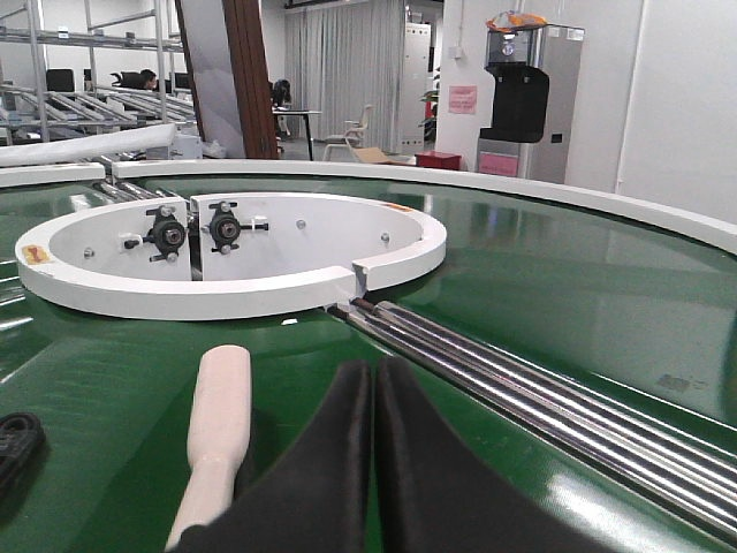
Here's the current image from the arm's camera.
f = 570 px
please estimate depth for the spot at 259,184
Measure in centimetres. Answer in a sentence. From the lens, the spot at 259,184 is about 153.2 centimetres away.
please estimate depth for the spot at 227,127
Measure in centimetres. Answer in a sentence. From the lens, the spot at 227,127 is about 221.0 centimetres away.
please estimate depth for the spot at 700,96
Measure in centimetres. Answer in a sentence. From the lens, the spot at 700,96 is about 306.8 centimetres away.
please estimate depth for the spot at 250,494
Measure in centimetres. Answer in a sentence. From the lens, the spot at 250,494 is about 6.9 centimetres away.
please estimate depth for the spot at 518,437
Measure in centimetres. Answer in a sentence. From the lens, the spot at 518,437 is about 44.6 centimetres away.
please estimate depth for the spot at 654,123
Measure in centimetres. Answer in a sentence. From the lens, the spot at 654,123 is about 327.5 centimetres away.
